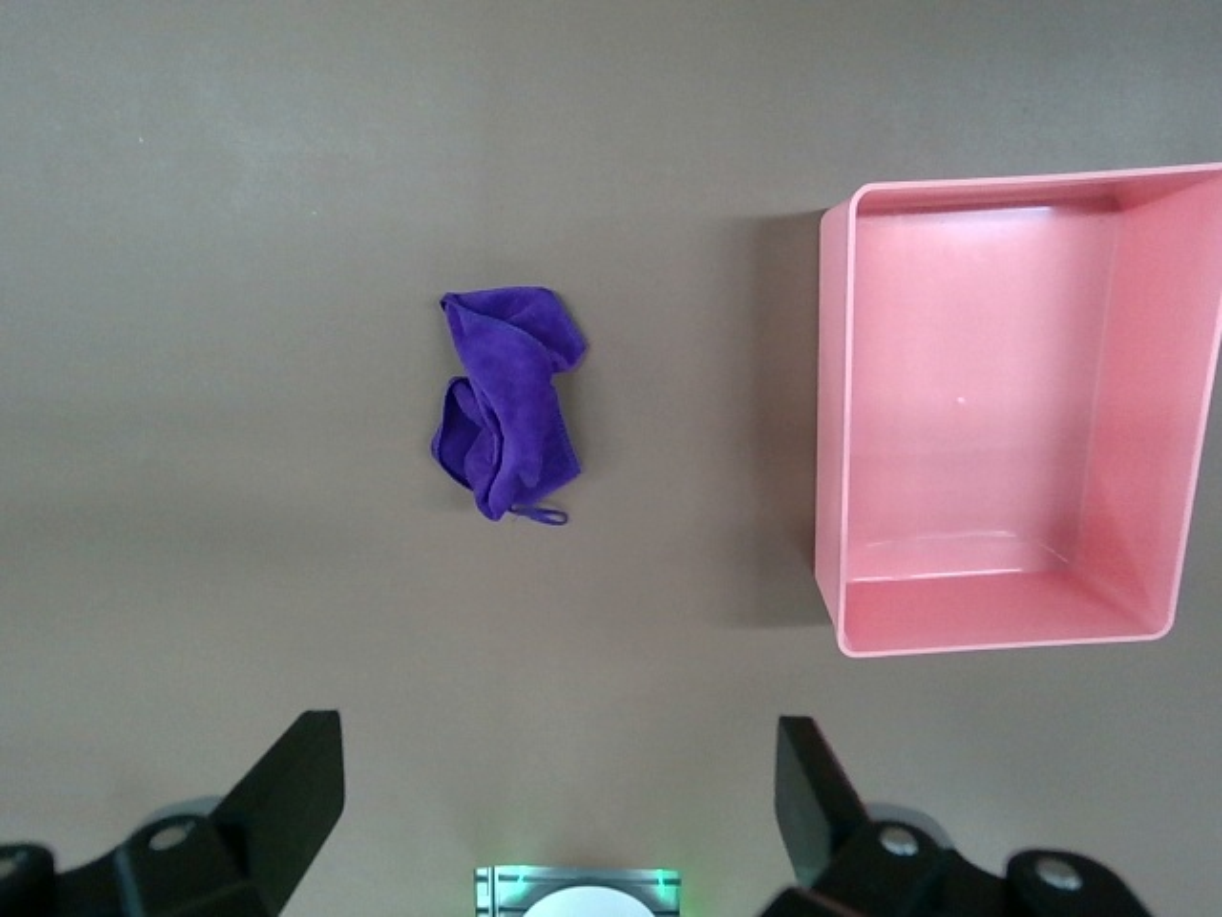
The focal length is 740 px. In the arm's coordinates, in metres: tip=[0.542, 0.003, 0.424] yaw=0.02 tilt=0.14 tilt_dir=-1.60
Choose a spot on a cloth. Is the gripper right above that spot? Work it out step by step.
Cloth: at (505, 426)
Going straight down, the gripper lands at: (599, 401)
Error right in the picture ≈ -0.064 m
Error up in the picture ≈ -0.004 m
Picture right, in the arm's axes = (cos(yaw), sin(yaw)) = (cos(0.02), sin(0.02)) = (1.000, 0.020)
Picture up, in the arm's axes = (-sin(yaw), cos(yaw)) = (-0.020, 1.000)
Move = error right × picture right + error up × picture up = -0.064 × (1.000, 0.020) + (-0.004) × (-0.020, 1.000) = (-0.064, -0.005) m
New position = tip + move = (0.542, 0.003) + (-0.064, -0.005) = (0.478, -0.002) m
Distance to move = √((-0.064)² + (-0.005)²) = 0.064 m
Lined up (within 0.02 m)? 0.064 ≥ 0.02, so no
